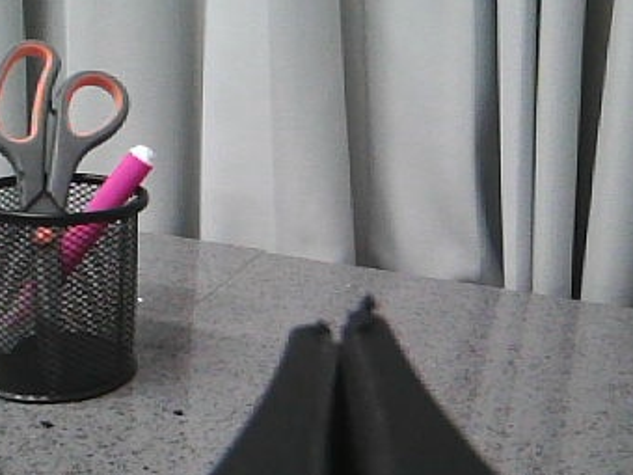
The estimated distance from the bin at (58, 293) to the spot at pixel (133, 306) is 5 cm.
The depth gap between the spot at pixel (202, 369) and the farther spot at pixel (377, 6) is 18 cm.
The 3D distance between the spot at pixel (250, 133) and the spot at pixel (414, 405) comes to 63 cm.
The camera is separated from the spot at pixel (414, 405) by 9 cm.
